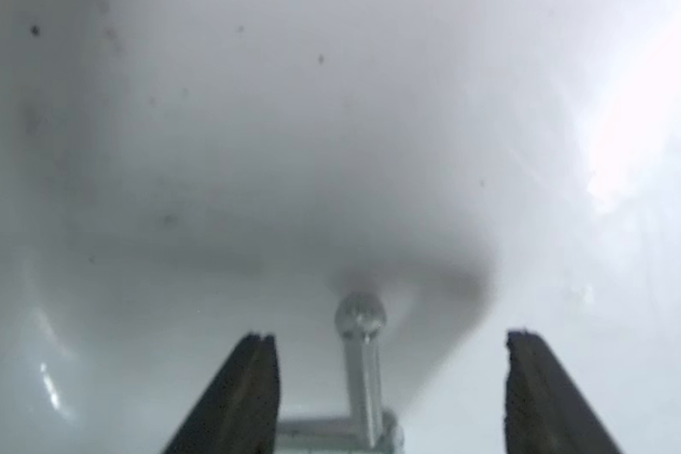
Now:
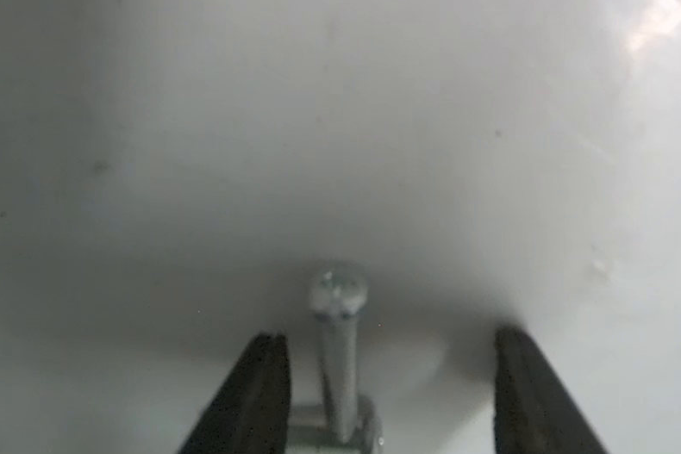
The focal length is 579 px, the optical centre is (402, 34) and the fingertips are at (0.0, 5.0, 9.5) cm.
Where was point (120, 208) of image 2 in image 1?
[182, 248]
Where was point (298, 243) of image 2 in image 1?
[333, 273]
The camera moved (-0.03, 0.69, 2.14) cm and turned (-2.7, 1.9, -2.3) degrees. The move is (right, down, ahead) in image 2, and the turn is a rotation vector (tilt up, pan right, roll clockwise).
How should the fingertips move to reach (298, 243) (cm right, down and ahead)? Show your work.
Same point in image 1: (333, 273)
Lens distortion: small
Corrected for the turn = (333, 273) rotated by (2.7, -1.9, 2.3) degrees = (306, 239)
Disparity in x = 306 − 298 = 8 px, too small to triangulate
Estimated depth ≈ 8.7 cm
Right of the camera ≈ -1.6 cm
Down from the camera ≈ 3.0 cm
Offset = (right, down, depth) − fingertips = (-1.6, 3.0, 8.7) − (0.0, 5.0, 9.5) = (-1.6, -2.0, -0.8) cm
Between the fingers? no
